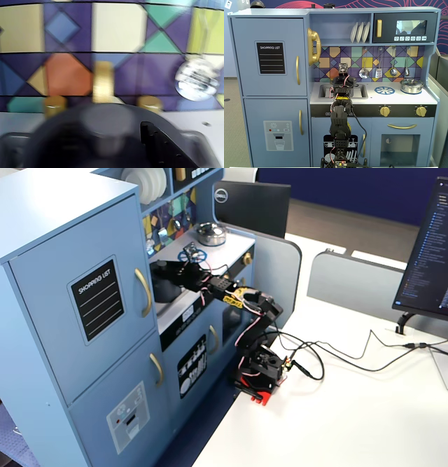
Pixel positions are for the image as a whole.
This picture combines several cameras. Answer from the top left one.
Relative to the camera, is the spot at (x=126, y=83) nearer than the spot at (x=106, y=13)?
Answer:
no
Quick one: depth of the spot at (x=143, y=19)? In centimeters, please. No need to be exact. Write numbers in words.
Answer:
twenty-seven centimetres
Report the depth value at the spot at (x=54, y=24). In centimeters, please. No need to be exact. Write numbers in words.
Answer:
twenty-seven centimetres
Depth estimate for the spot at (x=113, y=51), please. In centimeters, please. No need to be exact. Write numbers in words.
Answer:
twenty-eight centimetres
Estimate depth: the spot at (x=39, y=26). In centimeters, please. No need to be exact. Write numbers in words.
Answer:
twenty-seven centimetres
